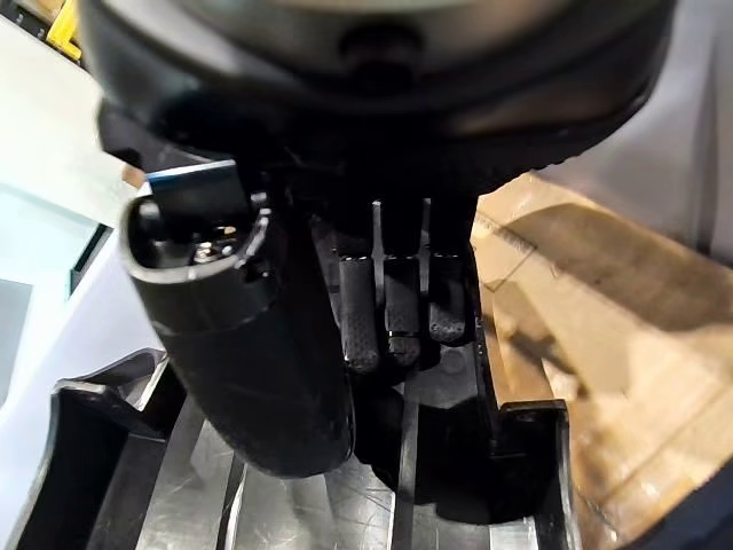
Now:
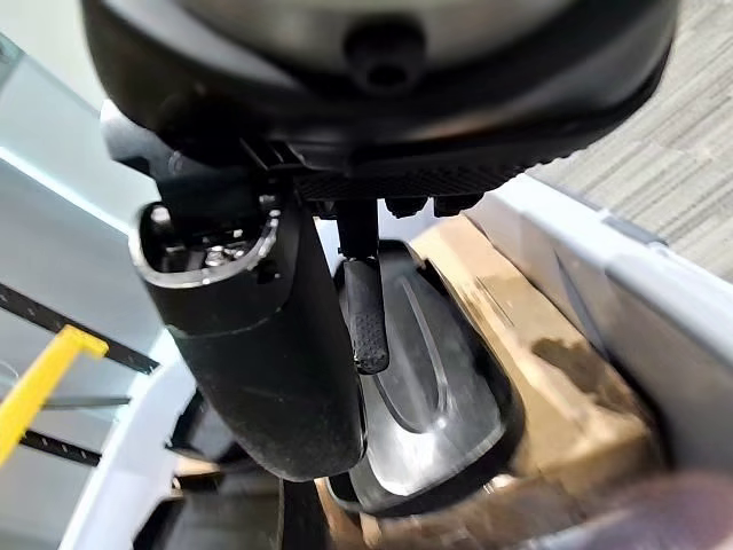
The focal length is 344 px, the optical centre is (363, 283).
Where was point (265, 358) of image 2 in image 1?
on the gripper
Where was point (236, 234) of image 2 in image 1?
moved
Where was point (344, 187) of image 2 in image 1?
on the gripper
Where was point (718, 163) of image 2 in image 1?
hidden
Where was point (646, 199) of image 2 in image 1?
hidden
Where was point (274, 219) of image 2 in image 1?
moved
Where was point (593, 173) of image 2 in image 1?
hidden
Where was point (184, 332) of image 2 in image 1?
on the gripper
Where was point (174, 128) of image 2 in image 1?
on the gripper
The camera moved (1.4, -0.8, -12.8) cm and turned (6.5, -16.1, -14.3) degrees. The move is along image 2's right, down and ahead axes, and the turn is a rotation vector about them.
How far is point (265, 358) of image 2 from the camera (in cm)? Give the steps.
Match in image 1: it moves with the camera, so can't triangulate
Depth by eye ≈ 6.6 cm
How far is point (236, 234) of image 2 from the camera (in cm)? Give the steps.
Match in image 1: it moved, so can't triangulate
Depth by eye ≈ 6.3 cm
